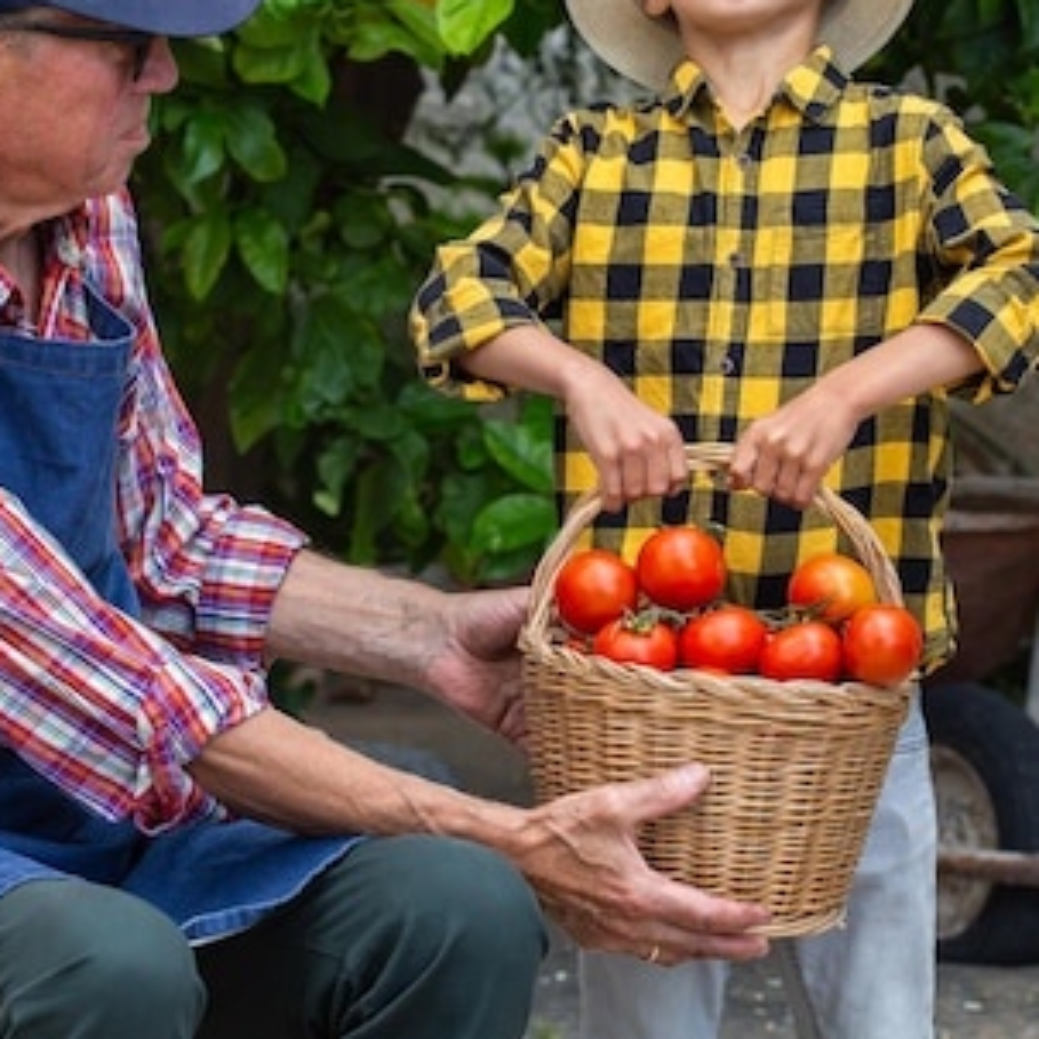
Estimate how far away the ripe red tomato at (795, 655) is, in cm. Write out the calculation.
Opposite edges: (759, 656), (842, 656)
Real span ~ 6.9 cm
Span in pixels = 842 - 759 = 83 px
Focal length ~ 3220 px
Depth = focal length * real span / span in pixels = 3220 * 6.9 / 83 = 267.7 cm
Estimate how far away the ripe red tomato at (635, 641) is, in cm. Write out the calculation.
Opposite edges: (592, 639), (678, 653)
Real span ~ 7.2 cm
Span in pixels = sqrt((678 - 592)**2 + (653 - 639)**2) = 87 px
Depth = focal length * real span / span in pixels = 3220 * 7.2 / 87 = 266.5 cm
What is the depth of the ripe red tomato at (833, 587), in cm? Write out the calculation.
Opposite edges: (789, 589), (876, 589)
Real span ~ 7.5 cm
Span in pixels = 876 - 789 = 87 px
Depth = focal length * real span / span in pixels = 3220 * 7.5 / 87 = 277.6 cm
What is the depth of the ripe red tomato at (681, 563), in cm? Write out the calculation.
Opposite edges: (635, 569), (726, 569)
Real span ~ 7.9 cm
Span in pixels = 726 - 635 = 91 px
Depth = focal length * real span / span in pixels = 3220 * 7.9 / 91 = 279.5 cm
